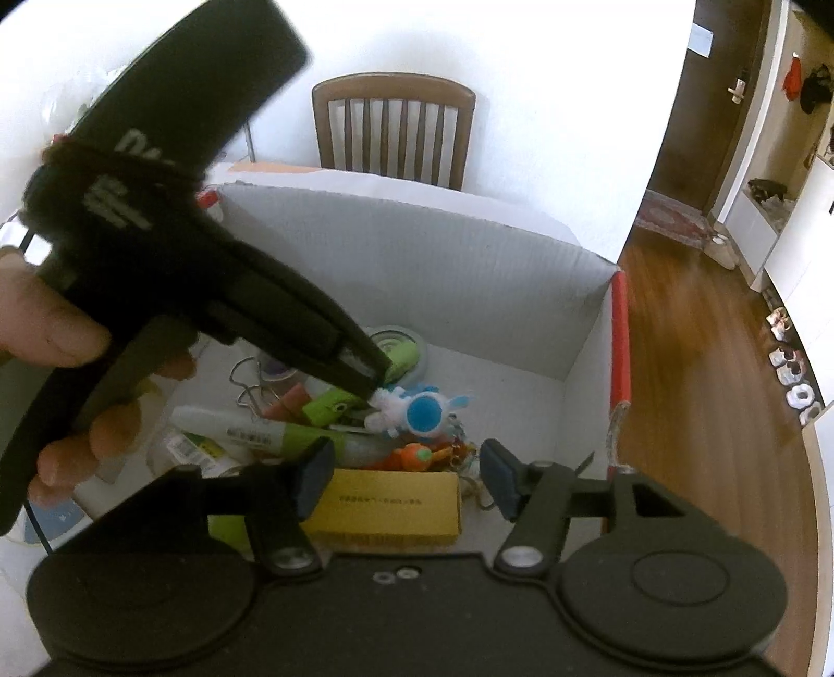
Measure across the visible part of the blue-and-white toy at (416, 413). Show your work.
Physical size ≈ 2.4 cm
Opposite edges: (416, 435), (417, 389)
Size in pixels = √((417 − 416)² + (435 − 389)²) = 46 px
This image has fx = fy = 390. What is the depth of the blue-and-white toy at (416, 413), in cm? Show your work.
Depth = focal length × physical size ÷ size in pixels = 390 × 2.4 ÷ 46 = 20.3 cm
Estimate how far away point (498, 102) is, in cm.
86.7
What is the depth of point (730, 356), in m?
1.318
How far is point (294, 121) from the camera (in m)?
1.060
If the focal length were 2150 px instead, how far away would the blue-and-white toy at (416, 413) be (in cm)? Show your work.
Depth = focal length × physical size ÷ size in pixels = 2150 × 2.4 ÷ 46 = 112.2 cm
